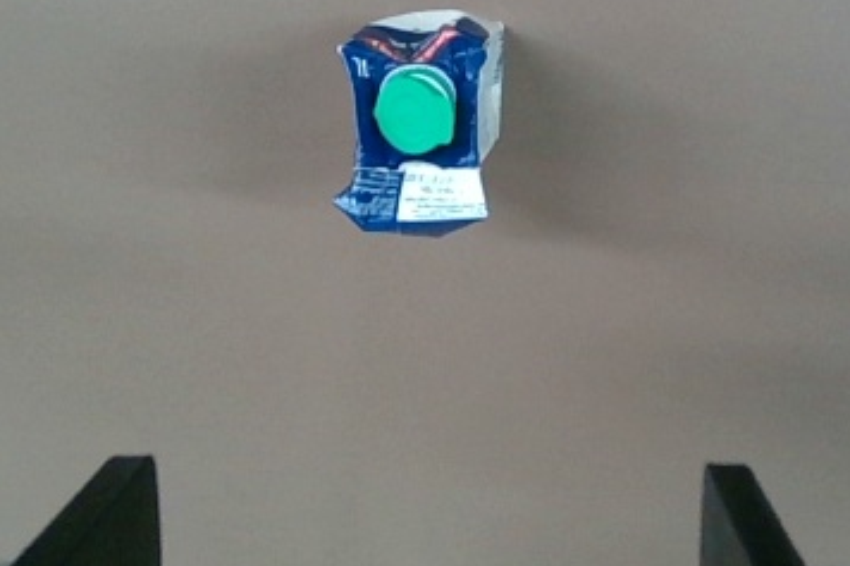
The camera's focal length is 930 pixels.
Query: width of the green cap?
Result: 3.1 centimeters
Query: Tell me the distance from the viewpoint to the green cap.
Result: 34.9 centimeters
